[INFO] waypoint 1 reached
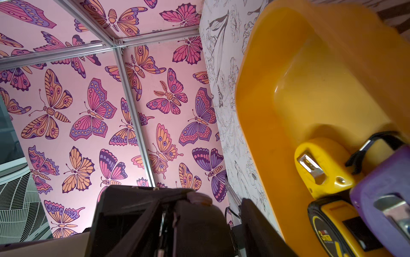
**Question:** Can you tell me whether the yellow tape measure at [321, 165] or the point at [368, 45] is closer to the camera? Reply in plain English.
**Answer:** The closer one is the point at [368, 45].

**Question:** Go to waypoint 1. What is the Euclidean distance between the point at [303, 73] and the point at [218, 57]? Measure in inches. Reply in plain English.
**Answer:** It comes to 13.3 inches.

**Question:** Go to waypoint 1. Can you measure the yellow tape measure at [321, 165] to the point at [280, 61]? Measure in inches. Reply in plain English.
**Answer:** Roughly 4.8 inches in a straight line.

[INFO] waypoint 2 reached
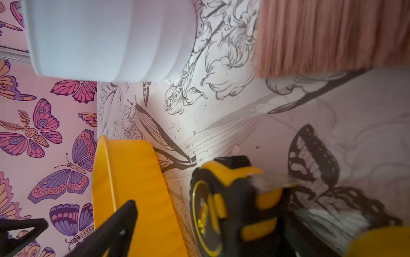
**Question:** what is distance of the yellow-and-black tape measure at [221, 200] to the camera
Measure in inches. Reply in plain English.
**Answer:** About 2.9 inches.

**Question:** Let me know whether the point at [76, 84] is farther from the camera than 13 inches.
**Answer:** yes

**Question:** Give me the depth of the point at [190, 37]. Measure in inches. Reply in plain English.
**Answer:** The camera is 5.7 inches from the point at [190, 37].

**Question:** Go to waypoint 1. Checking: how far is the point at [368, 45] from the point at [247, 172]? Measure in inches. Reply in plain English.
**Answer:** Around 15.7 inches.

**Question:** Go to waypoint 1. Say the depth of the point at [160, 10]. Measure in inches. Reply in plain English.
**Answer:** Depth: 21.1 inches.

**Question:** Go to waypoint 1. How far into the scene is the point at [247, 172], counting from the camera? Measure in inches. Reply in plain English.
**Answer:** Looks like 17.1 inches.

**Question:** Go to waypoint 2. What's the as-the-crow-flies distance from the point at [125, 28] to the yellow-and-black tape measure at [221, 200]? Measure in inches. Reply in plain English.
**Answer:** Looks like 4.7 inches.

